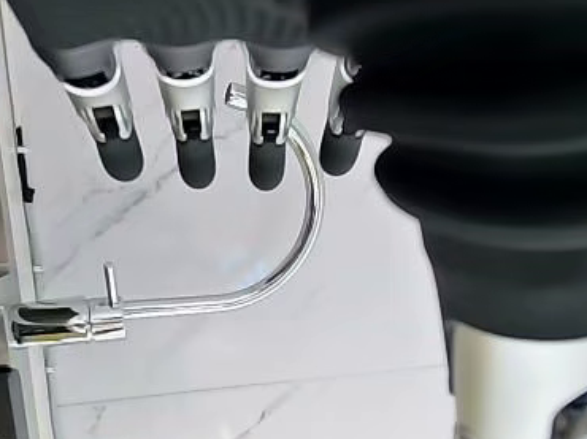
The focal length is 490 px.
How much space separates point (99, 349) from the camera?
21.66 inches

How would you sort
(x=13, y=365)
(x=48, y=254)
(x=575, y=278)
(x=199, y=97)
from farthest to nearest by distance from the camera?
(x=48, y=254) > (x=13, y=365) > (x=199, y=97) > (x=575, y=278)

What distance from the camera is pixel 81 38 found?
0.290 ft

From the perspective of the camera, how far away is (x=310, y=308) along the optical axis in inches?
24.45

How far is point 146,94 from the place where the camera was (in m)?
0.579

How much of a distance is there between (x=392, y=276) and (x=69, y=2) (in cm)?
60.6

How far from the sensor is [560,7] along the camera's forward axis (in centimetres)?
5.0

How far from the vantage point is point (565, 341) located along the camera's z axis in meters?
0.065

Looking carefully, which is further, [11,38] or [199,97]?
[11,38]

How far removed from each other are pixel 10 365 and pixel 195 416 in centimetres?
23.5

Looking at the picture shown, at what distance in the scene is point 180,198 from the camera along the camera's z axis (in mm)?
583

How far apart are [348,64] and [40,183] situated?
0.552 metres

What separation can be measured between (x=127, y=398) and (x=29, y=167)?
28.1 cm

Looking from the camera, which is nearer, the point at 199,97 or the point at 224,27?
the point at 224,27

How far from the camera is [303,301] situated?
24.35 inches

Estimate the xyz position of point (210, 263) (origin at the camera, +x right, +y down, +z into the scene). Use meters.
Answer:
(-0.102, 0.053, 0.588)

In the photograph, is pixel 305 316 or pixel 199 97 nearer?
pixel 199 97

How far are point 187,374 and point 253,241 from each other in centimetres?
18.2

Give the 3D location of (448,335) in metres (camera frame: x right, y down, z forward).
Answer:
(0.024, 0.018, 0.077)

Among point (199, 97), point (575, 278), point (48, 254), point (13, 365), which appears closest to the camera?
point (575, 278)

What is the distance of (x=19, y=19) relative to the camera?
85 mm

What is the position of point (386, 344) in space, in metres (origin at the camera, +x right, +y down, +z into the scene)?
(0.122, 0.166, 0.647)
